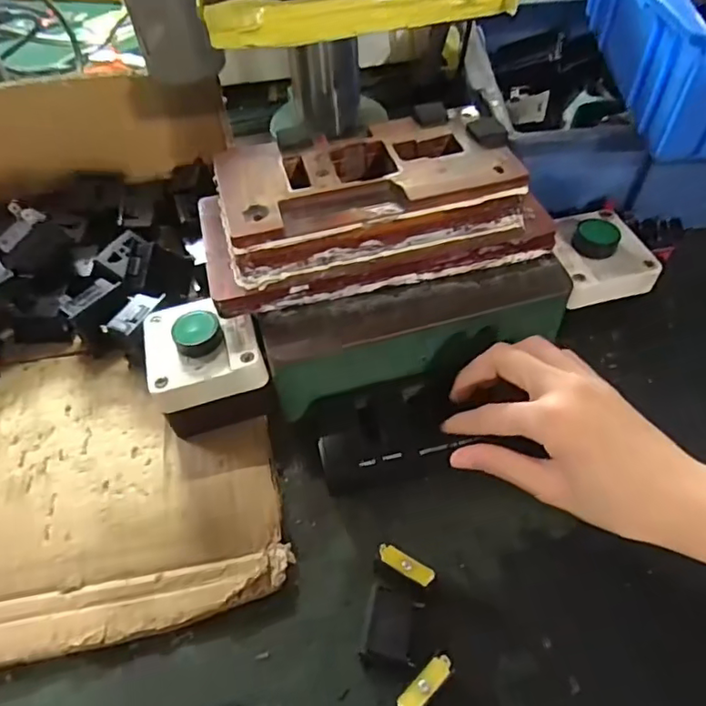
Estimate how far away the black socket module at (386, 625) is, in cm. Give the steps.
Edge pixels: (386, 586), (386, 664)
Real span ≈ 3.9 cm
Span in pixels = 664 - 586 = 78 px
Focal length ≈ 580 px
Distance from the camera = focal length · real span / span in pixels = 580 · 3.9 / 78 = 29.0 cm
